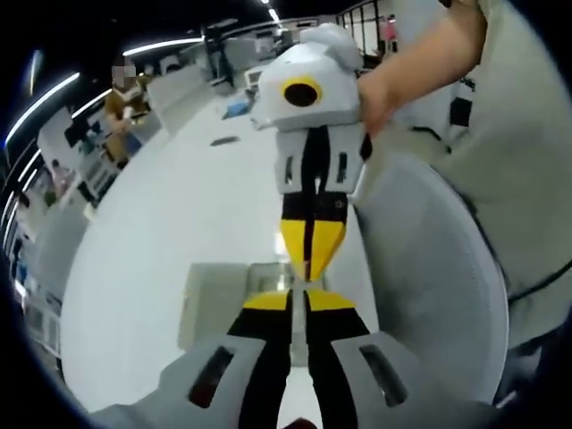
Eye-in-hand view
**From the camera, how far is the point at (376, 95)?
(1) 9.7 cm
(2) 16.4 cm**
2

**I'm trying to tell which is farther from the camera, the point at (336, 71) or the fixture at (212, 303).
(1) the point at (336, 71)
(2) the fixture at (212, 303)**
2

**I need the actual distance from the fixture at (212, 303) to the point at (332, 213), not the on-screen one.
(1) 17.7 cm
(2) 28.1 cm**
2

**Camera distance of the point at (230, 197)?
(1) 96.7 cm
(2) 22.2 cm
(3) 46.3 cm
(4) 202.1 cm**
3

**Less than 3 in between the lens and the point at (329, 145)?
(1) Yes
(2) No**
2

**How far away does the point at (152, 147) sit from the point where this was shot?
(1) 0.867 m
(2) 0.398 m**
1

